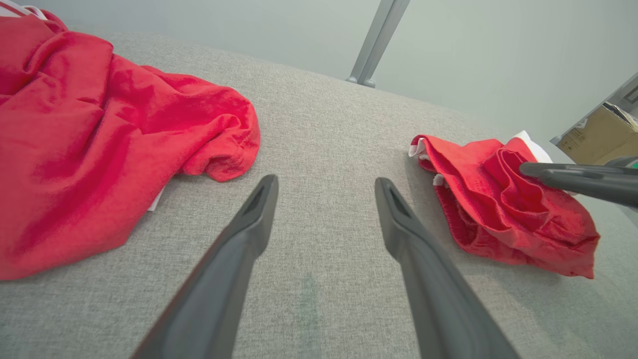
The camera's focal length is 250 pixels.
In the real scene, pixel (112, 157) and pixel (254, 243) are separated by 12.1cm, point to point.
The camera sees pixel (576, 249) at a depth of 17.8cm.
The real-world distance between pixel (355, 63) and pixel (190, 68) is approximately 45.3cm.
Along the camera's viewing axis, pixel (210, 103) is 19.0cm out.
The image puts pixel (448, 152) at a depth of 21.5cm.
